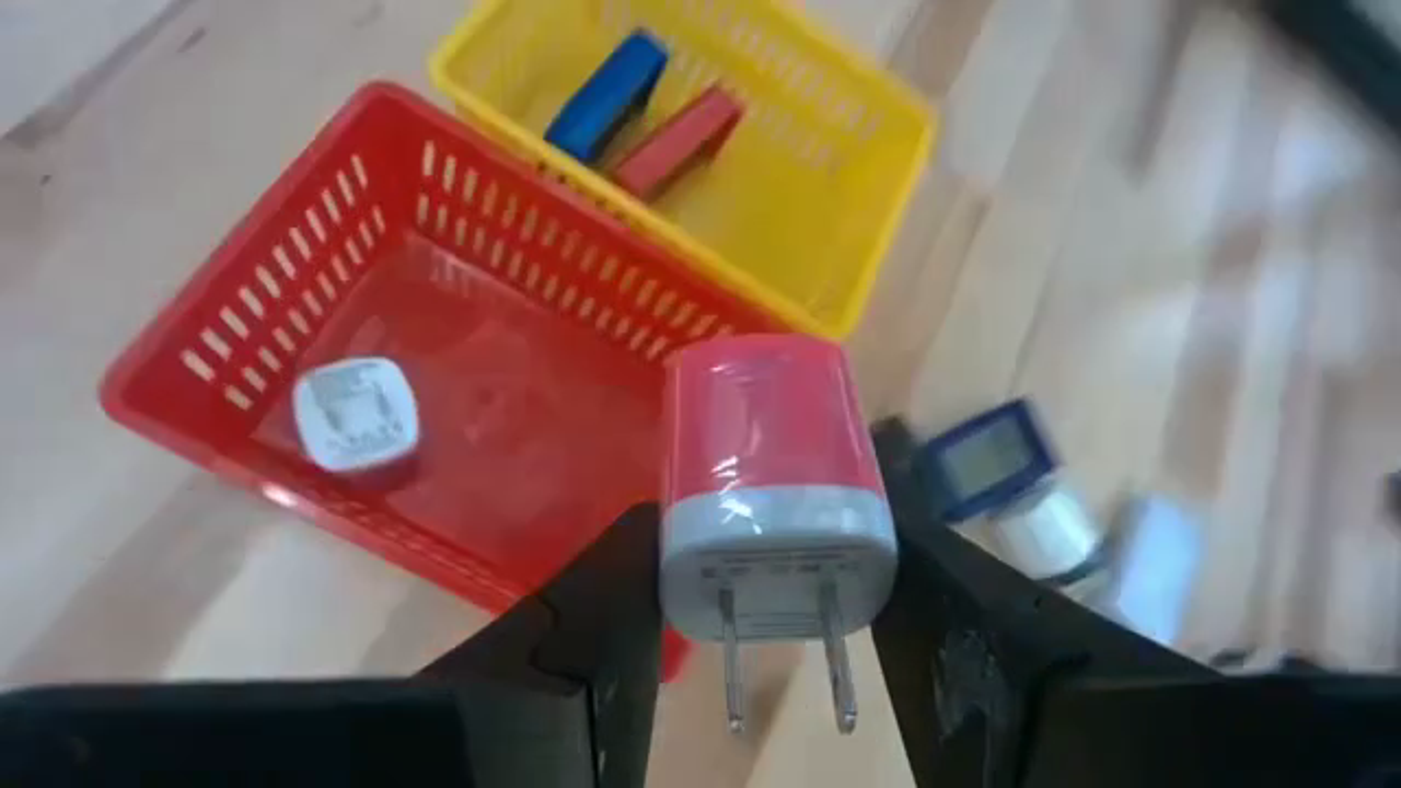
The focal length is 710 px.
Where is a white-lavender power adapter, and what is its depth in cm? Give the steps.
Pixel: (780, 554)
Endpoints: (664, 531), (894, 535)
Span in the image = √((894 - 664)² + (535 - 531)²) = 230 px
Actual span ≈ 2.8 cm
Depth = focal length × actual span / span in the image = 710 × 2.8 / 230 = 8.6 cm
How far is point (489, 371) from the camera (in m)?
0.248
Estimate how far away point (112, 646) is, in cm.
19.3
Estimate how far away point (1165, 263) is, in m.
0.397
